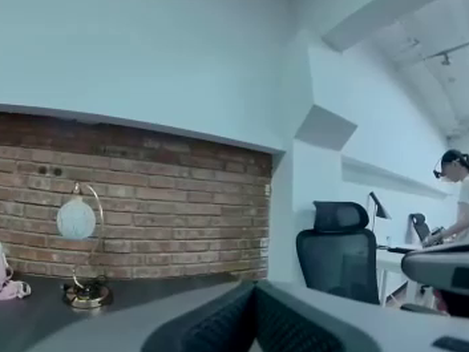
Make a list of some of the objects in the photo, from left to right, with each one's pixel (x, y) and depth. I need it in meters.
gold table lamp: [76, 221], 0.500 m
black office chair: [336, 257], 0.909 m
black office chair: [419, 221], 2.287 m

